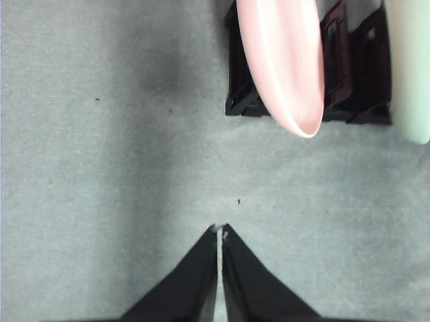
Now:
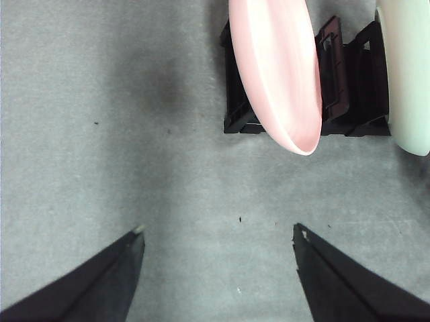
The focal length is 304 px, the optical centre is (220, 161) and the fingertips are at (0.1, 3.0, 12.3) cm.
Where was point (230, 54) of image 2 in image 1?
[234, 36]
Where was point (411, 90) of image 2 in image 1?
[414, 78]
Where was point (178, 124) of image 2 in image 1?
[179, 104]
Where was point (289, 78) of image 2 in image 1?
[292, 61]
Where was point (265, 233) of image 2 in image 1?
[263, 216]
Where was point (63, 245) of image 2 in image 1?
[62, 219]
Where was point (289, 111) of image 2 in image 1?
[292, 94]
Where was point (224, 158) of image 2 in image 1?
[225, 140]
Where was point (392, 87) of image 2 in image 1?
[394, 75]
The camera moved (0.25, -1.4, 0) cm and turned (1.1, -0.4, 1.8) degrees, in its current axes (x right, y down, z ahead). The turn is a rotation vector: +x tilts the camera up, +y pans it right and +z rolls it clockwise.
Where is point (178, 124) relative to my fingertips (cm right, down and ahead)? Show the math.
Same point in image 1: (179, 104)
Lens distortion: small
Corrected for the turn = (179, 104) rotated by (-1.1, 0.4, -1.8) degrees = (180, 111)
Disparity in y = 111 − 124 = -13 px
Pixels from centre = 111 − 161 = -50 px
Depth = (focal length × move down − pixels from centre × move ahead) ÷ disparity = (304 × (-1.4) − (-50) × 0) ÷ (-13) = (-425.6 − 0) ÷ (-13) = -425.6 ÷ (-13) = 32.7 cm
Right of the camera = (x − centre x) × depth ÷ focal length = (178 − 220) × 32.7 ÷ 304 = -4.5 cm
Down from the camera = (y − centre y) × depth ÷ focal length = (124 − 161) × 32.7 ÷ 304 = -4.0 cm
Offset = (right, down, depth) − fingertips = (-4.5, -4.0, 32.7) − (0.1, 3.0, 12.3) = (-4.6, -7.0, 20.4) cm
Between the fingers? no
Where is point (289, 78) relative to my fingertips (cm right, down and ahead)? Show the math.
Same point in image 1: (292, 61)
Lens distortion: small
Corrected for the turn = (292, 61) rotated by (-1.1, 0.4, -1.8) degrees = (291, 65)
Disparity in y = 65 − 78 = -13 px
Pixels from centre = 65 − 161 = -96 px
Depth = (focal length × move down − pixels from centre × move ahead) ÷ disparity = (304 × (-1.4) − (-96) × 0) ÷ (-13) = (-425.6 − 0) ÷ (-13) = -425.6 ÷ (-13) = 32.7 cm
Right of the camera = (x − centre x) × depth ÷ focal length = (289 − 220) × 32.7 ÷ 304 = 7.4 cm
Down from the camera = (y − centre y) × depth ÷ focal length = (78 − 161) × 32.7 ÷ 304 = -8.9 cm
Offset = (right, down, depth) − fingertips = (7.4, -8.9, 32.7) − (0.1, 3.0, 12.3) = (7.3, -11.9, 20.4) cm
Between the fingers? no
